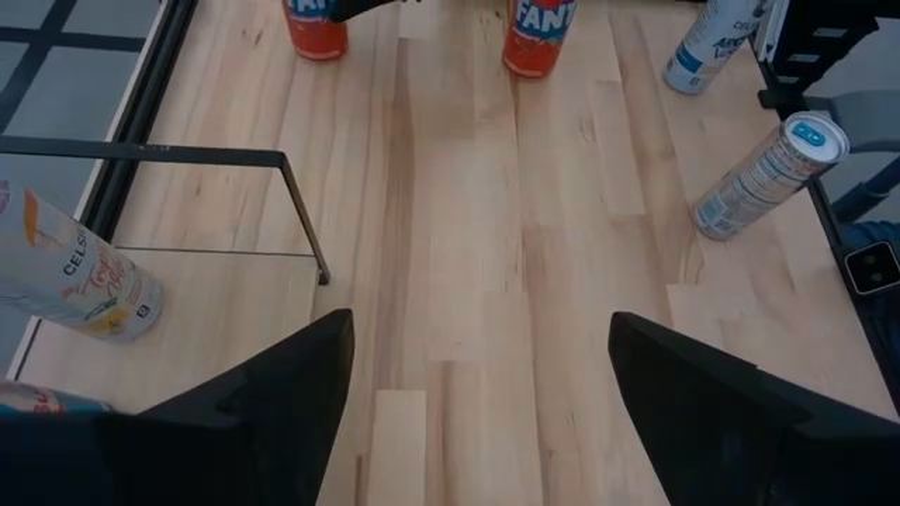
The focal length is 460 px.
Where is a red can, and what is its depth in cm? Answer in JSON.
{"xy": [536, 62], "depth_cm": 52.1}
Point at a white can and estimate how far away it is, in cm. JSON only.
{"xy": [729, 20], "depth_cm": 47.2}
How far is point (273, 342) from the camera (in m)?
0.345
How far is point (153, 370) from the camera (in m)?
0.328
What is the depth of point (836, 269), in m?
0.474
